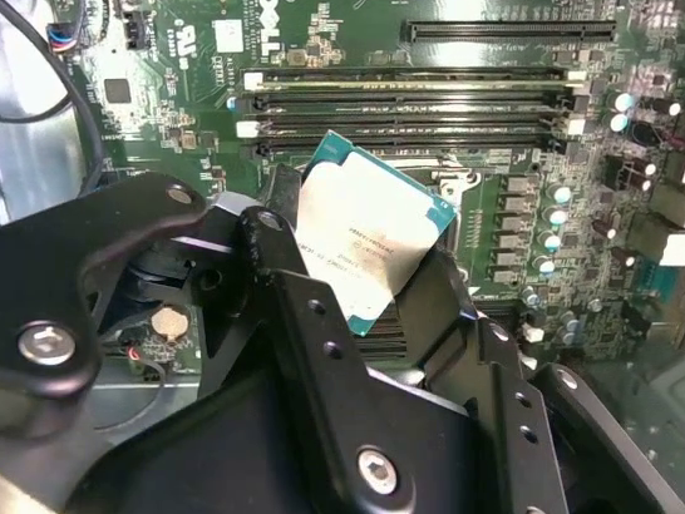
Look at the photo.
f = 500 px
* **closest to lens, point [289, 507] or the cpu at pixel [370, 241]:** Point [289, 507]
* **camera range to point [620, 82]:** 9.4 in
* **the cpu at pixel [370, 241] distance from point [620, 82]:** 6.8 in
